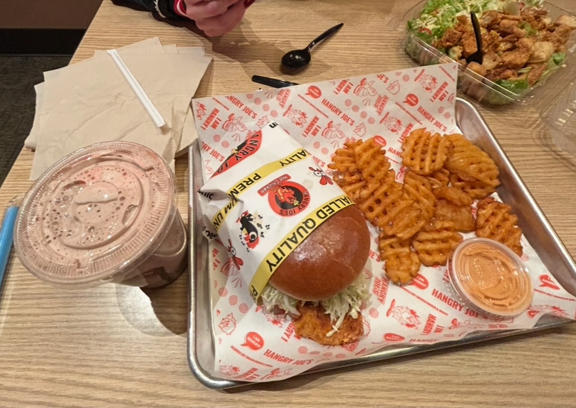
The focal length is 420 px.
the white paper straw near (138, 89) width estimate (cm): 0.9
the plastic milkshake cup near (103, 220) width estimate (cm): 9.3
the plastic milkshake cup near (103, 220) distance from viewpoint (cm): 27.7
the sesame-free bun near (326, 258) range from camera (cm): 30.2
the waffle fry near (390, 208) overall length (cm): 6.0
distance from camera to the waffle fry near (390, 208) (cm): 37.2
